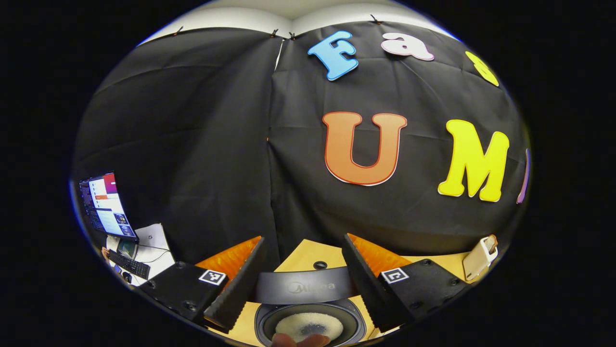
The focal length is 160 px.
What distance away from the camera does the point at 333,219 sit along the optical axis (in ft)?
1.946

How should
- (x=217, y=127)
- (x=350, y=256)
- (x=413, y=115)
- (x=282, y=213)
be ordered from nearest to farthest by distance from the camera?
(x=350, y=256) < (x=413, y=115) < (x=217, y=127) < (x=282, y=213)

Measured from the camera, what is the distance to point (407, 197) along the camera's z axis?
1.407 feet

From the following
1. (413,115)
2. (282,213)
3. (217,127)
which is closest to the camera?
(413,115)

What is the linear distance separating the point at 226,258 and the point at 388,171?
511 mm

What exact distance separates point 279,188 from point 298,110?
428 mm

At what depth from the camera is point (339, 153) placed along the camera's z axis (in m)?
0.559

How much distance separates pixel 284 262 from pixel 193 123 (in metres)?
0.755

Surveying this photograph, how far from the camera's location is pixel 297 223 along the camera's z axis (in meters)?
0.732

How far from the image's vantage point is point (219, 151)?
0.576 meters

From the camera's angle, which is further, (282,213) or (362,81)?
(282,213)

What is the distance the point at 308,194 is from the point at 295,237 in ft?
1.046

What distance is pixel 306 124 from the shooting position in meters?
0.618

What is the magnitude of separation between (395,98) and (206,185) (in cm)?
85.6

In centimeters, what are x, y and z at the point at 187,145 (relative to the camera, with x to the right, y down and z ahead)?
(-49.9, -14.2, 48.4)

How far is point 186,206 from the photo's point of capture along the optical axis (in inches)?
20.76

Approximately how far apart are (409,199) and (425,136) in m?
0.242

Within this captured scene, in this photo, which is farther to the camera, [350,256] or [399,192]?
[399,192]

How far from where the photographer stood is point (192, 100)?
16.66 inches

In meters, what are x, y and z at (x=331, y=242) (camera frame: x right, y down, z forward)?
(0.116, 0.356, 0.640)

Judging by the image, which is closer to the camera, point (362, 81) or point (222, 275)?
point (222, 275)

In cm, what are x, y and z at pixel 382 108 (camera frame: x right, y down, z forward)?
(26.7, -26.7, 44.5)

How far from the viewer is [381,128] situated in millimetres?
461
